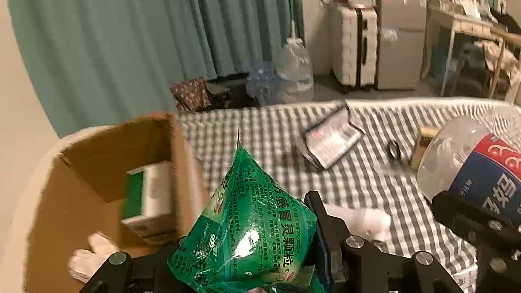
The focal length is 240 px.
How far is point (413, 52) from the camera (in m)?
1.46
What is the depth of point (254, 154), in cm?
41.6
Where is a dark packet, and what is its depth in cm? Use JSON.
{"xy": [329, 139], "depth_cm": 38.6}
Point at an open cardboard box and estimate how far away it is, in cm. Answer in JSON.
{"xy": [97, 182], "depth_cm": 31.8}
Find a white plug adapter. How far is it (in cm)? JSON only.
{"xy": [364, 219], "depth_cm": 26.8}
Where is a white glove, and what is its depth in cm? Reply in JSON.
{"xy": [89, 257], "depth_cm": 22.5}
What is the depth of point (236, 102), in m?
1.64
